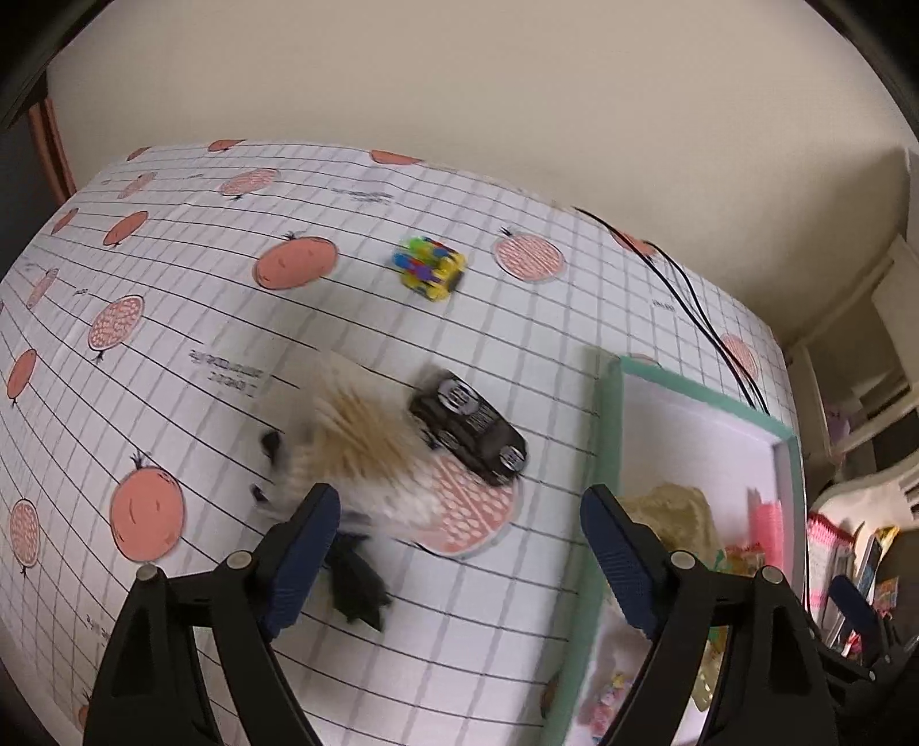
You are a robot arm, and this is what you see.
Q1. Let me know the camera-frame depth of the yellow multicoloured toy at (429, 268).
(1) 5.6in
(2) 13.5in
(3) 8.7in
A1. 3

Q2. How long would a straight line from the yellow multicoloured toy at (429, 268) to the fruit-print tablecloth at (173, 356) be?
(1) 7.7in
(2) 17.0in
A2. 1

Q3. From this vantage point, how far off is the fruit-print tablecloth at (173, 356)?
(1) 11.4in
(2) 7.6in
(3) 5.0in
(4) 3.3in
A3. 2

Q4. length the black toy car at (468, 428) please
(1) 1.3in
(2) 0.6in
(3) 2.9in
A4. 3

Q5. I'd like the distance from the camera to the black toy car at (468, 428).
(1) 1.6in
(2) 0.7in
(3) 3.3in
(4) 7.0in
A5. 4

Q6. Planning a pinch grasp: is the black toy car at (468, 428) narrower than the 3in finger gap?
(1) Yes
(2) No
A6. 1

